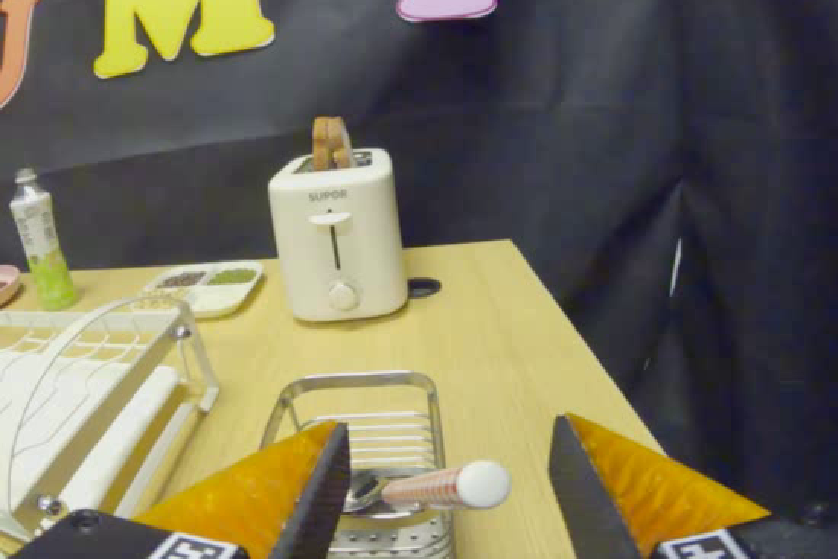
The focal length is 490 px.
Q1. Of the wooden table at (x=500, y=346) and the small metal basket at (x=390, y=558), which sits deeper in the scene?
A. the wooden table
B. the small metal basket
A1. A.

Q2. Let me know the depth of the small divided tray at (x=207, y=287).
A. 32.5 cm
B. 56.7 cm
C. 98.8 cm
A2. B.

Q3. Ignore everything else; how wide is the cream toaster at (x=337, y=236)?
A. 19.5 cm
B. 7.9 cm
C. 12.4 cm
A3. C.

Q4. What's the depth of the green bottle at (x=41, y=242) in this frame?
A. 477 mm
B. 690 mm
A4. A.

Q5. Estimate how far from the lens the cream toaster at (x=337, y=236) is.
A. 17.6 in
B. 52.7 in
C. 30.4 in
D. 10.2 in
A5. A.

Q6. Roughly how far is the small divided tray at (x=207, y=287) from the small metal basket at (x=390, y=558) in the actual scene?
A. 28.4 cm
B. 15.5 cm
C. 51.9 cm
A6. C.

